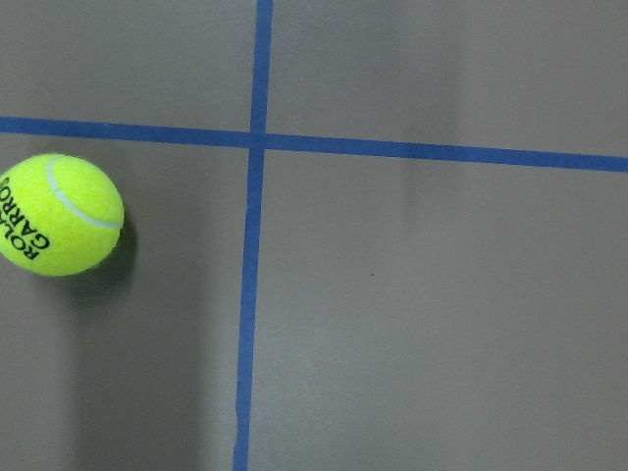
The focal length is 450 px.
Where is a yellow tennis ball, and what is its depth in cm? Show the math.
Position in the image: (62, 210)
Edges: (61, 155), (61, 275)
Size in the image = 275 - 155 = 120 px
Actual size ≈ 6.6 cm
Distance from the camera = focal length × actual size / size in the image = 450 × 6.6 / 120 = 24.8 cm
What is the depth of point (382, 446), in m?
0.32
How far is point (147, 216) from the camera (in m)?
0.30
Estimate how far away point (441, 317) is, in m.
0.31
